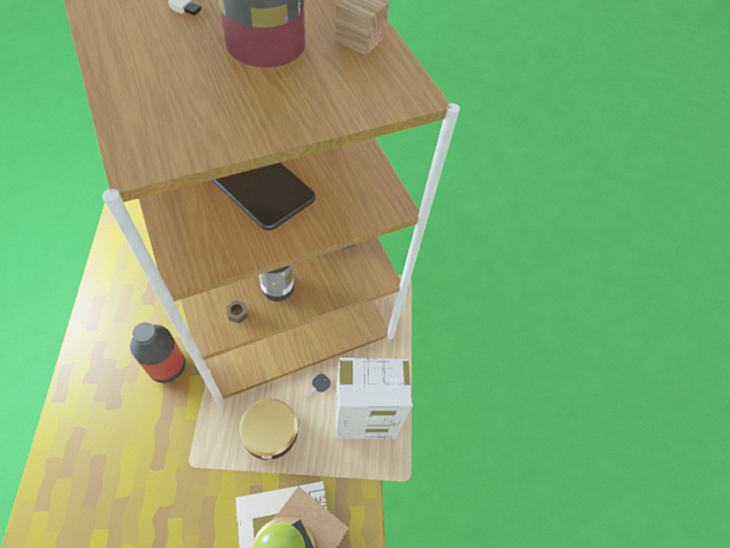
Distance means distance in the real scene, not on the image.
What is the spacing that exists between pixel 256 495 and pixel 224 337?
0.785 ft

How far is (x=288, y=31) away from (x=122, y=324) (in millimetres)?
607

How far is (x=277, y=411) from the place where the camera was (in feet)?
2.511

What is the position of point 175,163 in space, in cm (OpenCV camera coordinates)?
(-15.0, -8.7, 40.4)

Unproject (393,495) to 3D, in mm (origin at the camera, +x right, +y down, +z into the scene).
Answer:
(77, 592, 1367)

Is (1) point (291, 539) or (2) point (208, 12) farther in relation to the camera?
(1) point (291, 539)

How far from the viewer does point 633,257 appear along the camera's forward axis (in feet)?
6.065

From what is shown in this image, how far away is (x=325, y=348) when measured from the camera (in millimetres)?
849

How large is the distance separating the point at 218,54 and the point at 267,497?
0.579 meters

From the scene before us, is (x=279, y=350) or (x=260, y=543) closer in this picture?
(x=260, y=543)

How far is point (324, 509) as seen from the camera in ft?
2.286

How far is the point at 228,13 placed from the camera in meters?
0.438

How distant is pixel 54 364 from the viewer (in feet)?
4.866

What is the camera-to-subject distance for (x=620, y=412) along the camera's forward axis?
1536 millimetres

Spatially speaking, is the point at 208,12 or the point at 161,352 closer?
the point at 208,12

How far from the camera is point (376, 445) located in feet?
2.574

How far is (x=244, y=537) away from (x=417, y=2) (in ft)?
8.586
